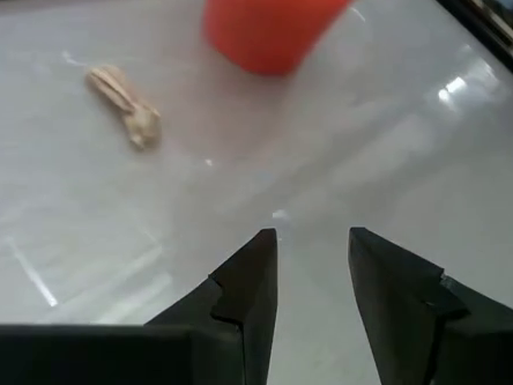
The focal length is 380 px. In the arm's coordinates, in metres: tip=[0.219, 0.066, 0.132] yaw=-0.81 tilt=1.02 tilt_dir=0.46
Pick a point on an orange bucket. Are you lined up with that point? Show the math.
Orange bucket: at (270, 8)
Where the gripper would land if lowered straight down: (180, 349)
Error right in the image ≈ 0.017 m
Error up in the image ≈ 0.252 m
Image right, in the arm's axes = (cos(yaw), sin(yaw)) = (cos(-0.81), sin(-0.81)) = (0.689, -0.724)
Image up, in the arm's axes = (-sin(yaw), cos(yaw)) = (0.724, 0.689)
Move = error right · image right + error up · image up = 0.017 · (0.689, -0.724) + 0.252 · (0.724, 0.689) = (0.194, 0.161) m
Goal = tip + move = (0.219, 0.066) + (0.194, 0.161) = (0.413, 0.227) m
Length of the move = √(0.194² + 0.161²) = 0.252 m
Lined up (within 0.02 m)? 0.252 ≥ 0.02, so no
